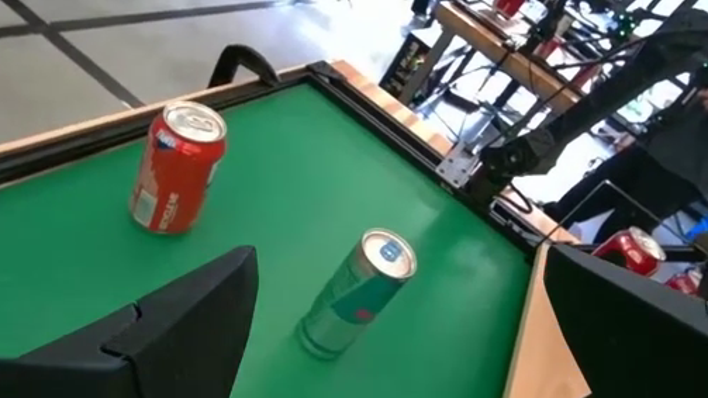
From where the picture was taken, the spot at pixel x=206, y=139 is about 38.0 centimetres away.
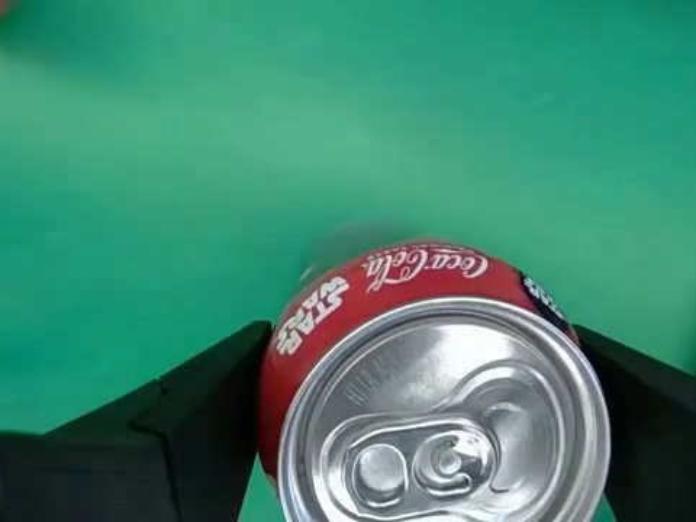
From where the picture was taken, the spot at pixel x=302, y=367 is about 7.5 centimetres away.
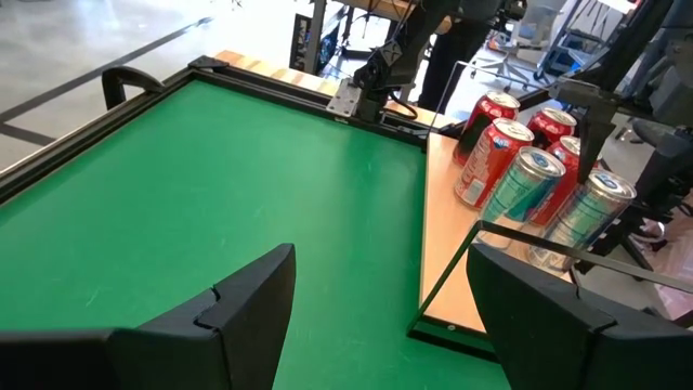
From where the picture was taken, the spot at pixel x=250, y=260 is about 42.1 centimetres away.
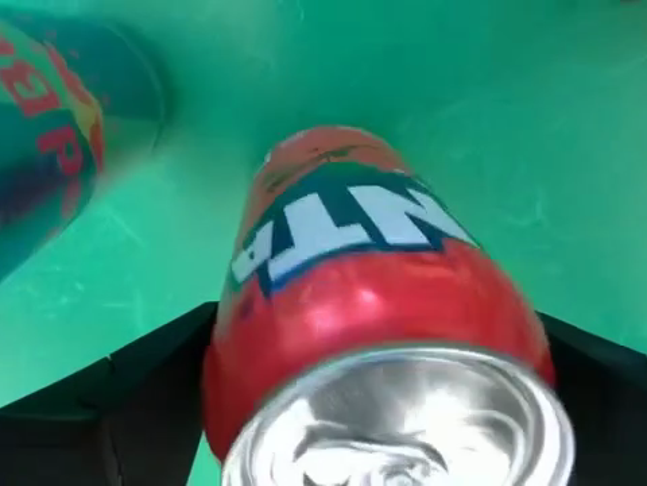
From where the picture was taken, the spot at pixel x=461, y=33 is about 15.7 centimetres away.
